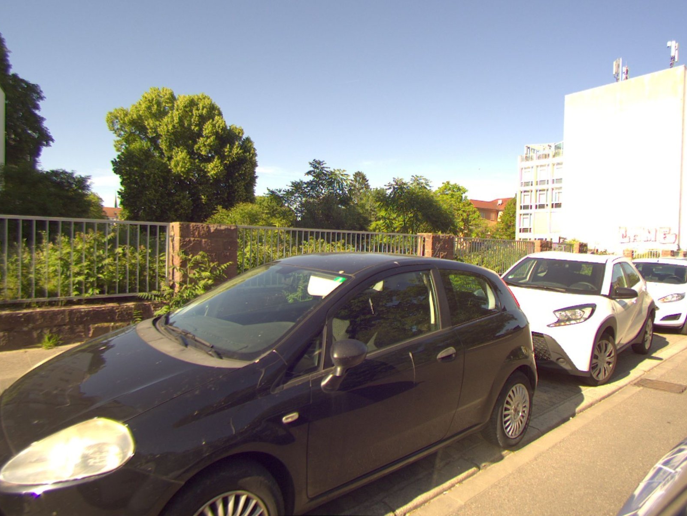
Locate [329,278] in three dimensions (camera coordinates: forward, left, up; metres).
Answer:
(2.78, 0.09, -0.13)

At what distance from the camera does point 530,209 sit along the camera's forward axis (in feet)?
227

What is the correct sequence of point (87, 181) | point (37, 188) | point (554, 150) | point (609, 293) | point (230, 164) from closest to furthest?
1. point (609, 293)
2. point (37, 188)
3. point (87, 181)
4. point (230, 164)
5. point (554, 150)

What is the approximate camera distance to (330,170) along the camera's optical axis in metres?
25.2

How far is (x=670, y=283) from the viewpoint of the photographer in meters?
9.08

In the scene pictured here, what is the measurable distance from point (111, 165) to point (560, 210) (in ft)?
204

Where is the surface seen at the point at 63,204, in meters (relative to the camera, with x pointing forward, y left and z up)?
(22.81, 15.43, 2.82)

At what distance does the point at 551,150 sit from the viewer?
67268mm

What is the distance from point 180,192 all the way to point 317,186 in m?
27.2

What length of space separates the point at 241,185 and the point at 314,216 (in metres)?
36.4

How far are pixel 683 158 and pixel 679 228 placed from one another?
7466 millimetres

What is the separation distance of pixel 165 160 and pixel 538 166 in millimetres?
54908

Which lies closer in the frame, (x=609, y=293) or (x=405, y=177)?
(x=609, y=293)

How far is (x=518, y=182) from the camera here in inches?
2747

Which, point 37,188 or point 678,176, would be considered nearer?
point 37,188

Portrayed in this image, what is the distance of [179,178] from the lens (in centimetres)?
5144

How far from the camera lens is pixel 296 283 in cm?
265

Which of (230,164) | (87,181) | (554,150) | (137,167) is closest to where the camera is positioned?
(87,181)

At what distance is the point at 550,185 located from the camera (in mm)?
66850

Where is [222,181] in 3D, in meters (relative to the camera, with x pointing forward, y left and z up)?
(49.78, 14.39, 8.73)

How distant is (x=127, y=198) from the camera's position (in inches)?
1850

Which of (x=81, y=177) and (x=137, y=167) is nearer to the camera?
(x=81, y=177)

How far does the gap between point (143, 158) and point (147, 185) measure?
12.0ft
